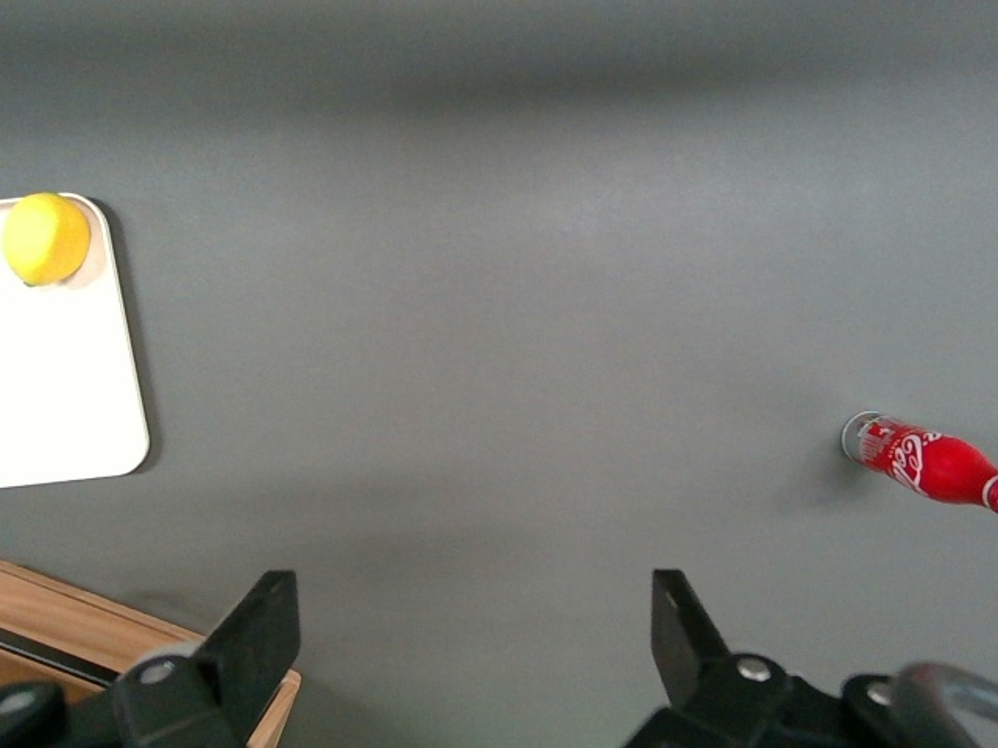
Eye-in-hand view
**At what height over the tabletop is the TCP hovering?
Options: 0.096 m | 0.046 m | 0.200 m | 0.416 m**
0.416 m

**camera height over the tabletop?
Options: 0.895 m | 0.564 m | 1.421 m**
0.564 m

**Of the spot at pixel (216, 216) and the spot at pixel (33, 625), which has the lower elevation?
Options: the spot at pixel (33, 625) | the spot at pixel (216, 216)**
the spot at pixel (216, 216)

